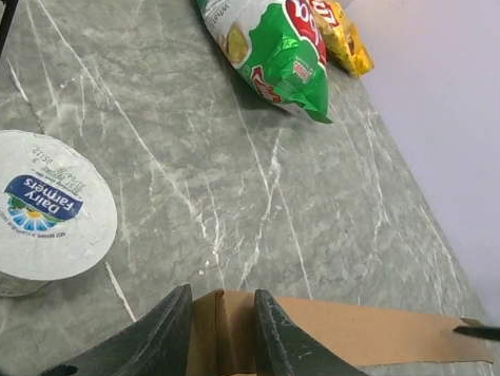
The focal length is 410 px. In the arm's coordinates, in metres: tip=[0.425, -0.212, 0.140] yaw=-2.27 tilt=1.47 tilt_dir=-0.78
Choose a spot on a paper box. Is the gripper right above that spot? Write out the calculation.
Paper box: at (367, 336)
Spot straight below the gripper: (221, 297)
Offset right in the image: about 0.080 m
Offset up in the image: about 0.003 m
Image right, in the arm's axes = (cos(yaw), sin(yaw)) = (cos(-2.27), sin(-2.27)) = (-0.644, -0.765)
Image up, in the arm's axes = (-sin(yaw), cos(yaw)) = (0.765, -0.644)
Move = offset right * image right + offset up * image up = 0.080 * (-0.644, -0.765) + 0.003 * (0.765, -0.644) = (-0.049, -0.063) m
Goal = tip + move = (0.425, -0.212) + (-0.049, -0.063) = (0.376, -0.275) m
Distance to move = sqrt((-0.049)^2 + (-0.063)^2) = 0.080 m
Lined up (within 0.02 m)? 0.080 >= 0.02, so no
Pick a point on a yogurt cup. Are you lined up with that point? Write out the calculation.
Yogurt cup: at (30, 206)
Spot straight below the gripper: (221, 297)
Offset right in the image: about -0.063 m
Offset up in the image: about 0.048 m
Image right, in the arm's axes = (cos(yaw), sin(yaw)) = (cos(-2.27), sin(-2.27)) = (-0.644, -0.765)
Image up, in the arm's axes = (-sin(yaw), cos(yaw)) = (0.765, -0.644)
Move = offset right * image right + offset up * image up = -0.063 * (-0.644, -0.765) + 0.048 * (0.765, -0.644) = (0.077, 0.017) m
Goal = tip + move = (0.425, -0.212) + (0.077, 0.017) = (0.502, -0.195) m
Distance to move = sqrt(0.077^2 + 0.017^2) = 0.079 m
Lined up (within 0.02 m)? 0.079 >= 0.02, so no
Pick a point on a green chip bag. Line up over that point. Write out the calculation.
Green chip bag: at (266, 32)
Spot straight below the gripper: (221, 297)
Offset right in the image: about 0.066 m
Offset up in the image: about 0.297 m
Image right, in the arm's axes = (cos(yaw), sin(yaw)) = (cos(-2.27), sin(-2.27)) = (-0.644, -0.765)
Image up, in the arm's axes = (-sin(yaw), cos(yaw)) = (0.765, -0.644)
Move = offset right * image right + offset up * image up = 0.066 * (-0.644, -0.765) + 0.297 * (0.765, -0.644) = (0.185, -0.242) m
Goal = tip + move = (0.425, -0.212) + (0.185, -0.242) = (0.610, -0.454) m
Distance to move = sqrt(0.185^2 + (-0.242)^2) = 0.305 m
Lined up already (within 0.02 m)? 0.305 >= 0.02, so no
